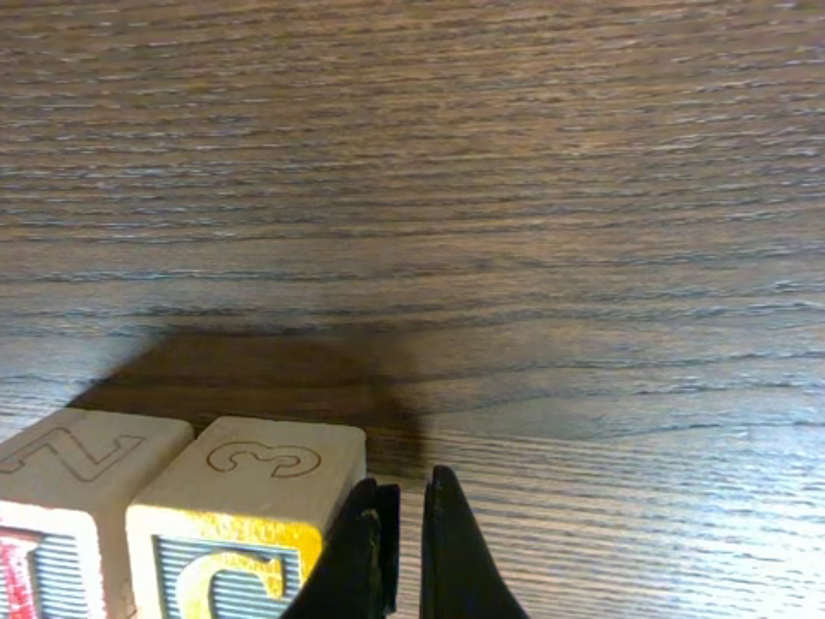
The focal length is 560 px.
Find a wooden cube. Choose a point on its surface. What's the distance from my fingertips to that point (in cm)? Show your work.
Where the fingertips would meet: pixel (384, 508), depth ≈ 9.5 cm
Wooden cube: pixel (231, 516), depth ≈ 7.9 cm
Ahead = object depth − fingertip depth = 7.9 − 9.5 = -1.6 cm
Right of the fingertips ≈ -2.2 cm
Down from the fingertips ≈ -0.4 cm
Distance = √(ahead² + right² + down²) = √((-1.6)² + (-2.2)² + (-0.4)²) = 2.7 cm
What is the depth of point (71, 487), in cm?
8.5
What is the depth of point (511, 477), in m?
0.10
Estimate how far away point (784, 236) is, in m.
0.08
